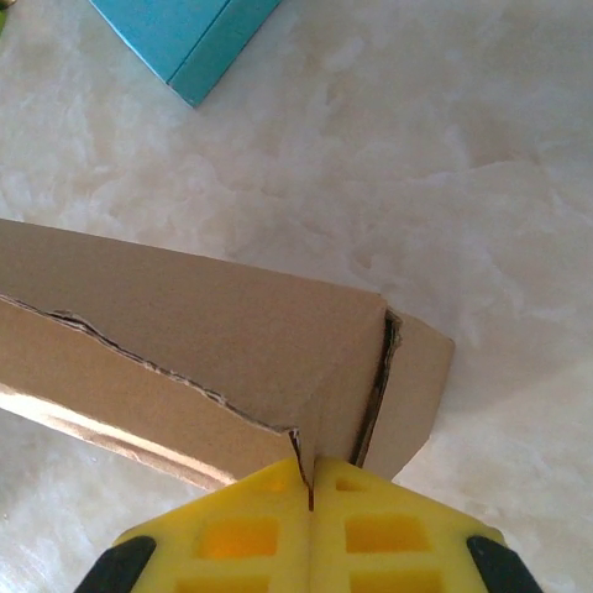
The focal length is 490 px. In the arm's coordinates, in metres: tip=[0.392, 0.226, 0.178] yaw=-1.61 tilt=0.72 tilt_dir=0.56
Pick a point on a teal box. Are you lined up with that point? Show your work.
Teal box: pixel (187, 38)
Going straight down, the gripper lands at: (452, 411)
Error right in the image ≈ -0.144 m
Error up in the image ≈ 0.223 m
Image right, in the arm's axes = (cos(yaw), sin(yaw)) = (cos(-1.61), sin(-1.61)) = (-0.039, -0.999)
Image up, in the arm's axes = (-sin(yaw), cos(yaw)) = (0.999, -0.039)
Move = error right · image right + error up · image up = -0.144 · (-0.039, -0.999) + 0.223 · (0.999, -0.039) = (0.228, 0.135) m
New position = tip + move = (0.392, 0.226) + (0.228, 0.135) = (0.620, 0.361) m
Length of the move = √(0.228² + 0.135²) = 0.265 m
Lined up (within 0.02 m)? 0.265 ≥ 0.02, so no
